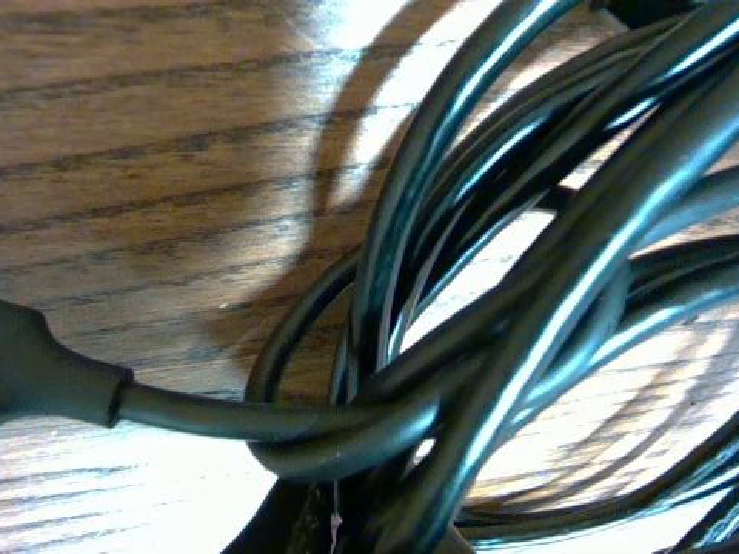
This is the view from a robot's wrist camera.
Question: Find the distance between pixel (205, 310) and the camera. Report lengths in mm. A rough figure will do. Leave out the unit.
Answer: 75

Question: Estimate the distance between the camera and pixel (573, 440). Report lengths in mm. A rough figure will do. Leave out the unit.
Answer: 117

Question: 40 mm: is pixel (314, 416) farther than that from the camera? Return a boolean.
Answer: true

Question: the depth at pixel (83, 170) (mm)? A rough figure will do. Leave out the unit.
Answer: 61

Question: What margin of depth does pixel (327, 319) have over pixel (675, 143) (mm)? A rough figure will do. Leave out the unit.
Answer: 33

Question: Pixel (228, 314) is how far from the camera (mm)? A rough figure will do. Leave out the unit.
Answer: 77

Question: How much distance lies between pixel (314, 416) and pixel (83, 170), point to point (mm)? A rough figure will do. Leave out the unit.
Answer: 42

